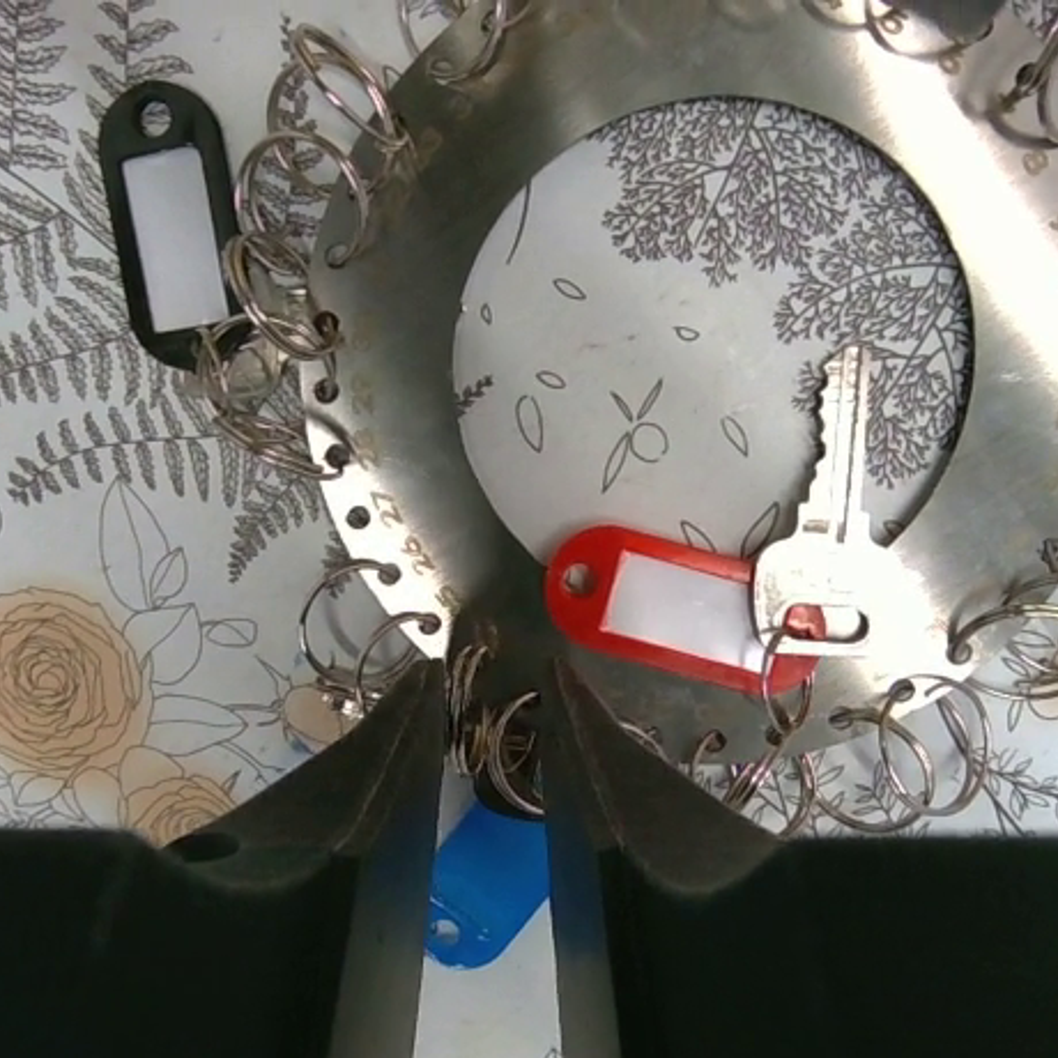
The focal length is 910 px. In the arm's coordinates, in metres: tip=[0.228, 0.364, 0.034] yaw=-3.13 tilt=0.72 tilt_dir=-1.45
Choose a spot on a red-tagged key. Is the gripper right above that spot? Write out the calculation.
Red-tagged key: at (647, 599)
Going straight down, the gripper lands at: (499, 652)
Error right in the picture ~ 0.026 m
Error up in the picture ~ 0.011 m
Picture right, in the arm's axes = (cos(yaw), sin(yaw)) = (cos(-3.13), sin(-3.13)) = (-1.000, -0.012)
Picture up, in the arm's axes = (-sin(yaw), cos(yaw)) = (0.012, -1.000)
Move = error right * picture right + error up * picture up = 0.026 * (-1.000, -0.012) + 0.011 * (0.012, -1.000) = (-0.026, -0.011) m
New position = tip + move = (0.228, 0.364) + (-0.026, -0.011) = (0.202, 0.353) m
Length of the move = sqrt((-0.026)**2 + (-0.011)**2) = 0.028 m
Lined up (within 0.02 m)? 0.028 >= 0.02, so no
